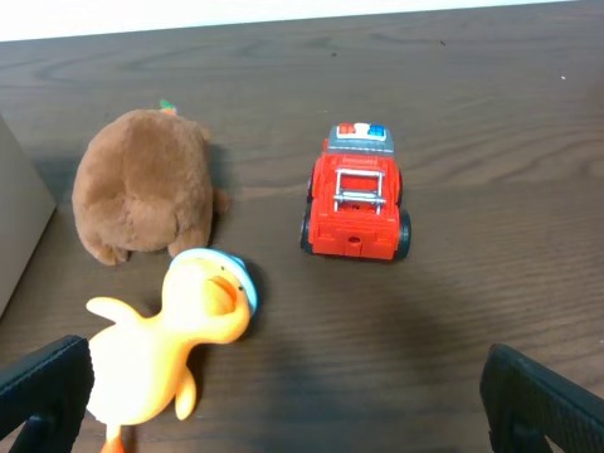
Please give distance of the spot at 593,388 from the spot at 205,195.
[A] 0.245 m
[B] 0.473 m
-> [A]
What's the length of the vector from the spot at 303,201 to the spot at 292,381?
[A] 0.074 m
[B] 0.139 m
[C] 0.488 m
[D] 0.261 m
-> [B]
If I'm looking through this camera, how far away is the spot at 593,388?
[A] 2.007 m
[B] 0.460 m
[C] 0.220 m
[D] 0.961 m
-> [C]
